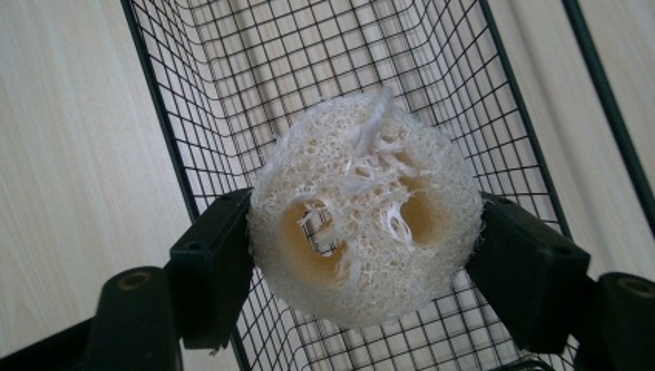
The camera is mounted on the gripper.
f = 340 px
Estimate the camera's range to the point at column 213, row 149. Tell me briefly. Answer: 0.224m or so.
Would you say the point at column 618, row 257 or the point at column 334, row 299 is farther from the camera? Tell me briefly. Answer: It would be the point at column 618, row 257.
The point at column 334, row 299 to the point at column 371, row 87, how far? Tell me briefly. Answer: Best guess: 0.168m.
The point at column 200, row 156 — depth? Tell me briefly. Answer: Somewhere near 0.223m.
So how far away from us is the point at column 76, row 67 in this picture? Tell me briefly. Answer: 0.229m.
Measure the point at column 532, row 67 to the point at column 200, row 156, straight line. Tell me briefly. Answer: ~0.223m
Depth of the point at column 532, row 67 from the viewer? Tell me briefly. Answer: 0.213m.
